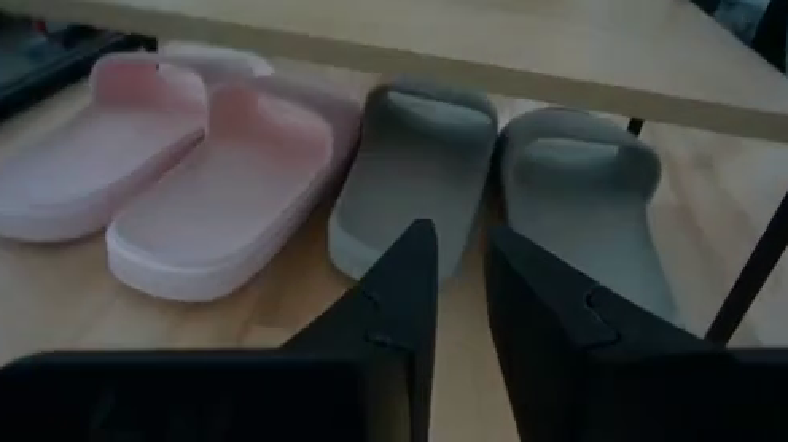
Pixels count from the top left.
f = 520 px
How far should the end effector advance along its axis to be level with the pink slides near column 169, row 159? 21.7 cm from the fingertips.
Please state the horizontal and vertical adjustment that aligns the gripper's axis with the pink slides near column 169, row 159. It's 17.0 cm left and 5.8 cm down.
